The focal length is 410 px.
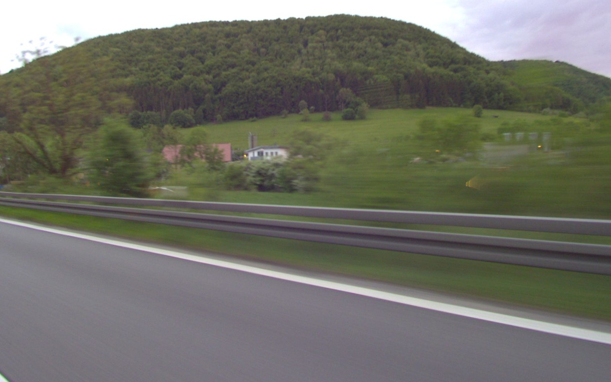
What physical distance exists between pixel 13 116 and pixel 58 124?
4.20m

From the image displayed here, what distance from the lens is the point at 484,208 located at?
357 inches

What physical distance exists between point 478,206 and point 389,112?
397 centimetres

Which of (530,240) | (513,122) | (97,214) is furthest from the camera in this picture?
(513,122)

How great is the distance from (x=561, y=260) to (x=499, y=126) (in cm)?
1186

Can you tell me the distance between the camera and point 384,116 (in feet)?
37.7

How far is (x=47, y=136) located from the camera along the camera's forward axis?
3091 cm

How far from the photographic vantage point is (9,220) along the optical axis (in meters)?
15.0

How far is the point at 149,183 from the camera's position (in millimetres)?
24116

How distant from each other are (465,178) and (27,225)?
13889 millimetres

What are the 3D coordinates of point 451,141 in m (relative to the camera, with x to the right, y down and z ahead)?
(21.82, -7.19, 63.75)

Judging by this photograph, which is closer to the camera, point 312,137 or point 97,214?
point 97,214

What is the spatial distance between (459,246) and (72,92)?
118 ft

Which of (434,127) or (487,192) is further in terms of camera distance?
(434,127)

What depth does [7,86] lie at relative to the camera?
26.0 m

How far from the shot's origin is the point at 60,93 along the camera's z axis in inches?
1291

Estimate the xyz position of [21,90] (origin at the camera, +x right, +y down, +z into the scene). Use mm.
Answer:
(-20051, -6901, 27242)

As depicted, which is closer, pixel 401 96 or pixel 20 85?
pixel 401 96

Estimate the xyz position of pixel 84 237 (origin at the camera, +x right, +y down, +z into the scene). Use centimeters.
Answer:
(-590, 122, 1061)

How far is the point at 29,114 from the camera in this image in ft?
97.7

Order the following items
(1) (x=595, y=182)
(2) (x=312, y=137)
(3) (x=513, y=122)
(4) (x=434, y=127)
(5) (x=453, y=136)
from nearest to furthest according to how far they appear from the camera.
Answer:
(1) (x=595, y=182)
(3) (x=513, y=122)
(5) (x=453, y=136)
(4) (x=434, y=127)
(2) (x=312, y=137)

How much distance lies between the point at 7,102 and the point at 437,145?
5521 centimetres

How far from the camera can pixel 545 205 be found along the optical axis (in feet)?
25.6
